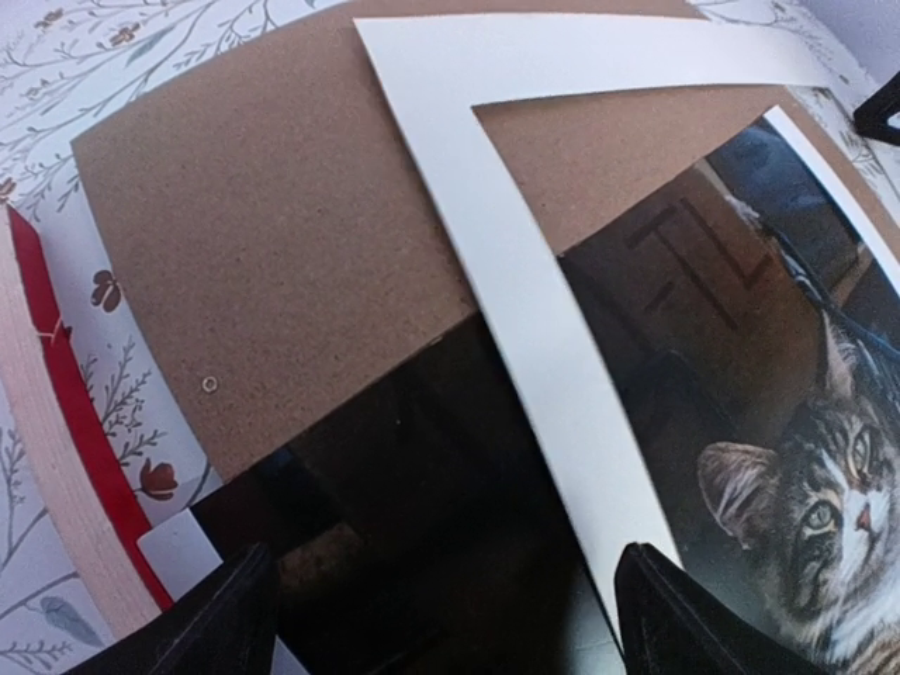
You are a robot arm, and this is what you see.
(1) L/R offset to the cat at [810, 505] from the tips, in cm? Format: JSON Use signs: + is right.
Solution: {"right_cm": 12.1}
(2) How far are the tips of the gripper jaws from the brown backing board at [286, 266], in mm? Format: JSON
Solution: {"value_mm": 87}
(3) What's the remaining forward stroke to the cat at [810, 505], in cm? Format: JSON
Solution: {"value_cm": 2.2}
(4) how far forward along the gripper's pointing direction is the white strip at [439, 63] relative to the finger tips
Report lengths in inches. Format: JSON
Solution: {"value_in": 4.7}
